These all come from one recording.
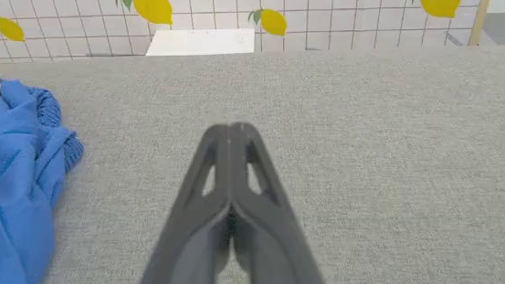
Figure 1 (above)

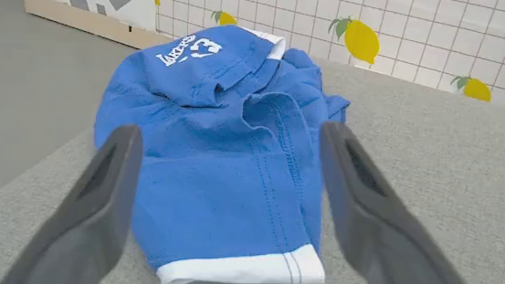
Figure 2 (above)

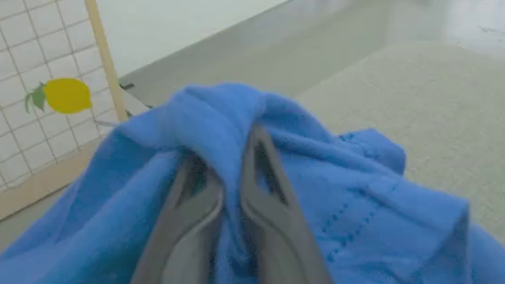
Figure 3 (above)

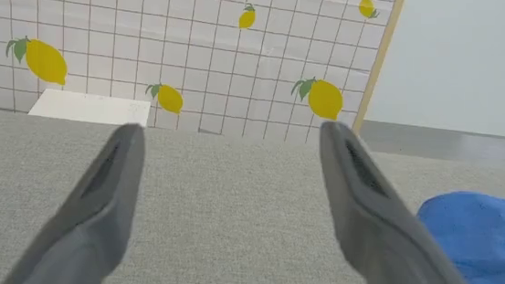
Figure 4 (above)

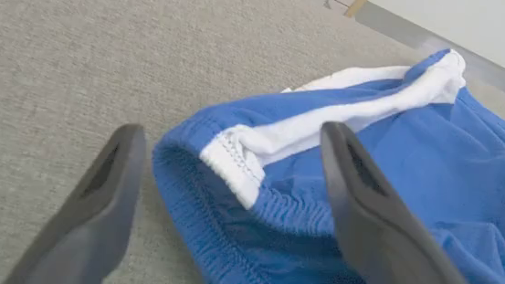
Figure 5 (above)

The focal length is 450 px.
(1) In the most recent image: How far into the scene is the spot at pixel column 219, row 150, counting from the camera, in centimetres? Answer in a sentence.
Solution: The estimated depth of the spot at pixel column 219, row 150 from the camera is 14.8 centimetres.
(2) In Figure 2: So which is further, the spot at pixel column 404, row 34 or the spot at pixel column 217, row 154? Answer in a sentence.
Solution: Comparing the spot at pixel column 404, row 34 with the spot at pixel column 217, row 154, the object at greater depth is the spot at pixel column 404, row 34.
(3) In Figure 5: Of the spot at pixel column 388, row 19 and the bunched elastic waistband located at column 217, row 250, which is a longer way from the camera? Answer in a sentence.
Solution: Between the spot at pixel column 388, row 19 and the bunched elastic waistband located at column 217, row 250, the greater distance from the camera belongs to the spot at pixel column 388, row 19.
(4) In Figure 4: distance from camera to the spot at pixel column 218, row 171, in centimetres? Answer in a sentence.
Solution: The camera is separated from the spot at pixel column 218, row 171 by 38.7 centimetres.
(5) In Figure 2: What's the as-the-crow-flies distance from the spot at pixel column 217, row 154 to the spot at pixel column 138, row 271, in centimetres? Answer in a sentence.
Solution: The vector from the spot at pixel column 217, row 154 to the spot at pixel column 138, row 271 has a length of 8.9 centimetres.
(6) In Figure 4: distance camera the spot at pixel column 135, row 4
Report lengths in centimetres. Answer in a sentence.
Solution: Along the camera's viewing axis, the spot at pixel column 135, row 4 is 82.8 centimetres out.
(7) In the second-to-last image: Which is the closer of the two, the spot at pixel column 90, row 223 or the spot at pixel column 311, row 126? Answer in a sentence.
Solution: From the camera's viewpoint, the closer of the spot at pixel column 90, row 223 and the spot at pixel column 311, row 126 is the spot at pixel column 90, row 223.
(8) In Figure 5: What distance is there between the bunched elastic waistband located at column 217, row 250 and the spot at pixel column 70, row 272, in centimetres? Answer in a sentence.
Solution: The straight-line distance between the bunched elastic waistband located at column 217, row 250 and the spot at pixel column 70, row 272 is 8.7 centimetres.
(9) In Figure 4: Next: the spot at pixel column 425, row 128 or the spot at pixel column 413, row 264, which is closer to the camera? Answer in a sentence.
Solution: Of the spot at pixel column 413, row 264 and the spot at pixel column 425, row 128, the one nearer the lens is the spot at pixel column 413, row 264.
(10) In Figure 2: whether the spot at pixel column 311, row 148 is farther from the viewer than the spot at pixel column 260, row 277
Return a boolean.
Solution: true
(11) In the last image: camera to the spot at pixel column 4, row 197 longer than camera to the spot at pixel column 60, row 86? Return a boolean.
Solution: false
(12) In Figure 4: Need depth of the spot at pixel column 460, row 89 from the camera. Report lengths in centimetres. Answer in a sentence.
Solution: Measured from the camera, the spot at pixel column 460, row 89 is 120.5 centimetres away.
